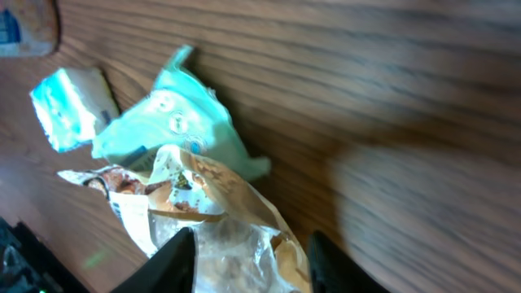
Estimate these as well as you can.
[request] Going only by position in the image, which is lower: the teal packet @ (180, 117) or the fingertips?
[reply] The fingertips
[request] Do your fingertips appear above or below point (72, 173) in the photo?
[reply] Below
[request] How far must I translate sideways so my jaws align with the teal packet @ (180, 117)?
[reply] Left by 40 millimeters
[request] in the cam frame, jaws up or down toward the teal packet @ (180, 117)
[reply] Up
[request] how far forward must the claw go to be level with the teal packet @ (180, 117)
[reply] 58 millimeters
